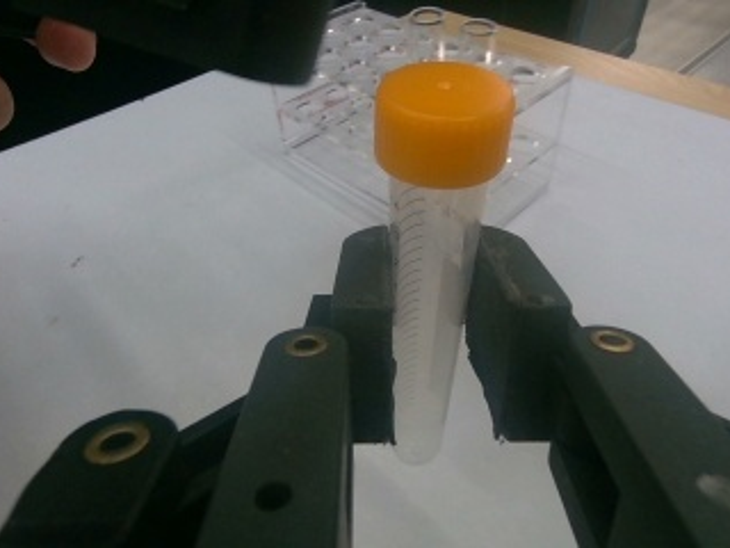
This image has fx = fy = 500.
(1) Please tell me the depth of the spot at (655, 192) as seen from the camera.
A) 4.1 inches B) 17.8 inches C) 10.9 inches D) 6.7 inches
Solution: C
(2) Which is farther out, the spot at (717, 384) or the spot at (94, 329)?
A) the spot at (717, 384) B) the spot at (94, 329)
Solution: B
(3) Camera-to-spot at (270, 318) range?
A) 17.3 inches B) 9.3 inches C) 60.3 inches D) 32.3 inches
Solution: B
